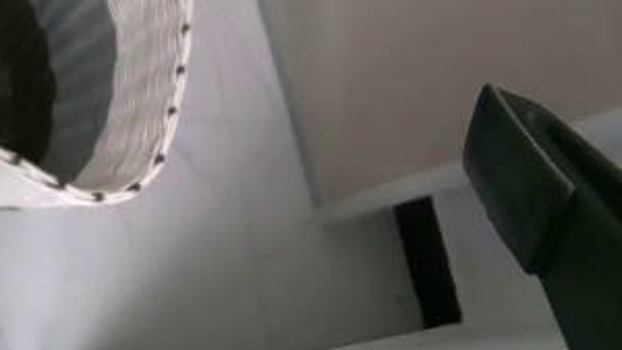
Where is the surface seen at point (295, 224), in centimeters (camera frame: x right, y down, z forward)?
(-3.5, 9.2, 129.9)

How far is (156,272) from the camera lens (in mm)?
1080

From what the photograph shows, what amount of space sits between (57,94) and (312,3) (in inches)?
24.59

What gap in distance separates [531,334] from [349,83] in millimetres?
506

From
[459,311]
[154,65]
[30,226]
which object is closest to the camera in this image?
[154,65]

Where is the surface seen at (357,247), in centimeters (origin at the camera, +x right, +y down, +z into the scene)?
(8.4, 14.2, 139.9)

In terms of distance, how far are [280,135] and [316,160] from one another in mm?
83

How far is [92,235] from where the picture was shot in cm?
101.1

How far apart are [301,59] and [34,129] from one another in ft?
2.025

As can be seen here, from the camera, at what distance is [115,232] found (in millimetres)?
1038

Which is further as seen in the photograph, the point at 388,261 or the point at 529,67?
the point at 388,261

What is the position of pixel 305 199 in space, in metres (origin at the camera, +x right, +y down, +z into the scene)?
(-0.016, 0.046, 1.333)

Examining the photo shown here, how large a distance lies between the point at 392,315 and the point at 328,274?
0.181 meters

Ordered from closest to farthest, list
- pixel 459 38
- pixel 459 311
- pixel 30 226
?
pixel 30 226 → pixel 459 38 → pixel 459 311

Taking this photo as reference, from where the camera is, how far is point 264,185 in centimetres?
126.7

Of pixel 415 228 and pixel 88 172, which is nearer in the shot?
pixel 88 172

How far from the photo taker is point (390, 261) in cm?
145.5

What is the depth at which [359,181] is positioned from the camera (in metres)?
1.275

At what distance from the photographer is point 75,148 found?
745 millimetres

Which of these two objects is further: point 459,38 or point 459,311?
point 459,311

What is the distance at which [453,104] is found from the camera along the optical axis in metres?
1.145

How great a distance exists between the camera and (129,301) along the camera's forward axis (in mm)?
1036

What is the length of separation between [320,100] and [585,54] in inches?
18.47
